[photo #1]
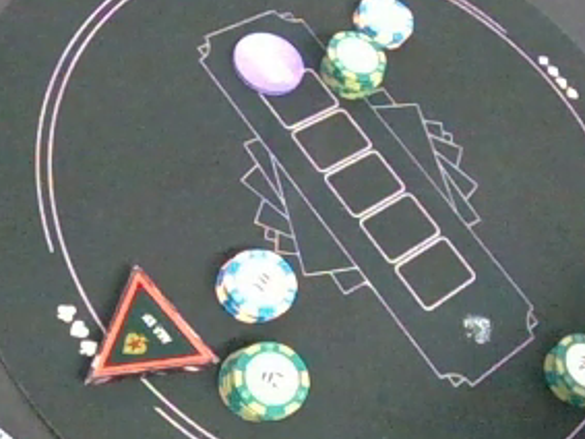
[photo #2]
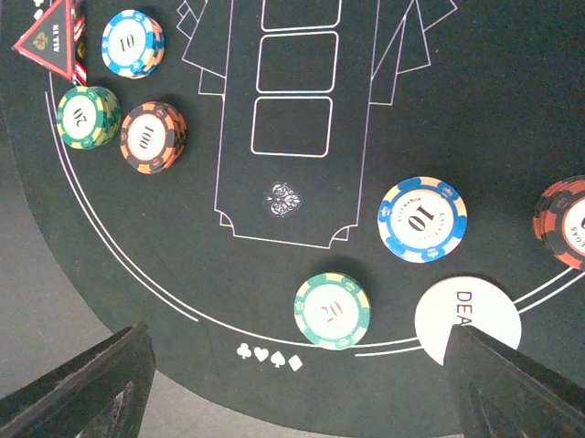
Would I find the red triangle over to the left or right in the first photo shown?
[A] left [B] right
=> [A]
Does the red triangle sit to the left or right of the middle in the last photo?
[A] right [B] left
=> [B]
